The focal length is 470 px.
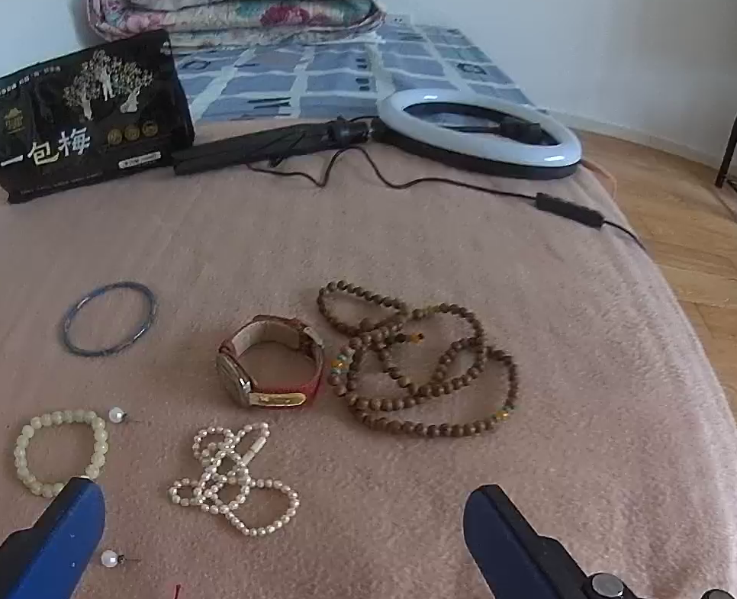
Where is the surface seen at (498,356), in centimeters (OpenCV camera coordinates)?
(7.9, 3.3, 27.6)

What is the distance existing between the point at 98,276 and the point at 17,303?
73mm

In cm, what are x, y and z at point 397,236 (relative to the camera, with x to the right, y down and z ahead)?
(2.3, -4.9, 37.1)

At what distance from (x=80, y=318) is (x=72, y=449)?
11.2 centimetres

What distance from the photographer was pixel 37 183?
41.9cm

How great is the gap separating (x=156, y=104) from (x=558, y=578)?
501 millimetres

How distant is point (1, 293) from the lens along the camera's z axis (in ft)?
0.998

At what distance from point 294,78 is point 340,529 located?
0.786 m

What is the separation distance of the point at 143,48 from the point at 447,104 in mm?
405

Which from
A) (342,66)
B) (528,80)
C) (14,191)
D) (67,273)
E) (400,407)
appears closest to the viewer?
(400,407)

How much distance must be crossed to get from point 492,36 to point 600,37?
0.424m

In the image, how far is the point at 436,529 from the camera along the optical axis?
0.199 m

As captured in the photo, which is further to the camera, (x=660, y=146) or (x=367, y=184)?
(x=660, y=146)

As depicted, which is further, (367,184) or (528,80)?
(528,80)

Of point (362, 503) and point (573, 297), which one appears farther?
point (573, 297)

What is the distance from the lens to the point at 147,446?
21.8cm

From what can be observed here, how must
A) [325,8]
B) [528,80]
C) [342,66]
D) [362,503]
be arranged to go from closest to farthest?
[362,503] → [342,66] → [325,8] → [528,80]

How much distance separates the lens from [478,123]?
601 mm

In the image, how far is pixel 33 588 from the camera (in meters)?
0.055

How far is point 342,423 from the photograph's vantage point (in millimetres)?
239

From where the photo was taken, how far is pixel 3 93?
1.170ft

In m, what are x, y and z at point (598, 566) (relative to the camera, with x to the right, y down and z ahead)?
(0.120, 0.123, 0.184)

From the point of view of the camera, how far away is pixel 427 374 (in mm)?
268
